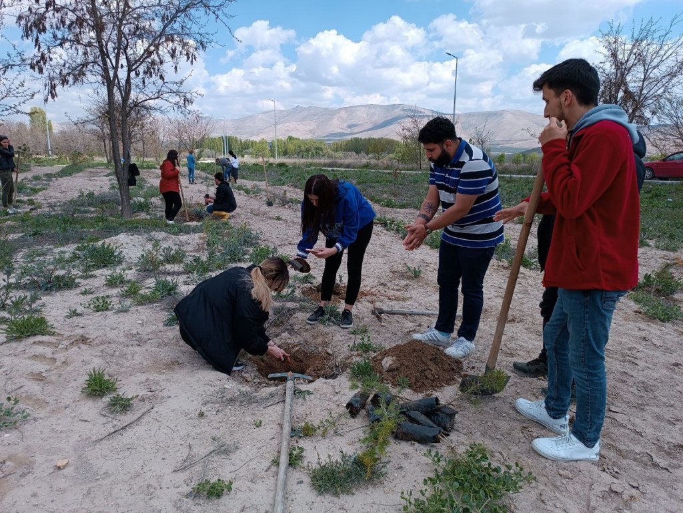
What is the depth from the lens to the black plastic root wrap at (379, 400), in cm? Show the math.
Opposite edges: (370, 400), (392, 399)
Physical size across the line of sight ≈ 15.1 cm
Apparent size = √((392 - 370)² + (400 - 399)²) = 22 px
Focal length ≈ 450 px
Distance from the camera = focal length · physical size / apparent size = 450 · 15.1 / 22 = 308.9 cm
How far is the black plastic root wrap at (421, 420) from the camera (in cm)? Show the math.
Opposite edges: (405, 414), (440, 427)
Physical size across the line of sight ≈ 23.5 cm
Apparent size = √((440 - 405)² + (427 - 414)²) = 37 px
Distance from the camera = focal length · physical size / apparent size = 450 · 23.5 / 37 = 285.8 cm
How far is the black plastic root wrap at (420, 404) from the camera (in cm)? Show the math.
Opposite edges: (400, 410), (439, 403)
Physical size across the line of sight ≈ 25.7 cm
Apparent size = √((439 - 400)² + (410 - 403)²) = 40 px
Distance from the camera = focal length · physical size / apparent size = 450 · 25.7 / 40 = 289.1 cm
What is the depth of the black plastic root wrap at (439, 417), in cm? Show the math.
Opposite edges: (426, 413), (450, 432)
Physical size across the line of sight ≈ 19.5 cm
Apparent size = √((450 - 426)² + (432 - 413)²) = 31 px
Distance from the camera = focal length · physical size / apparent size = 450 · 19.5 / 31 = 283.1 cm
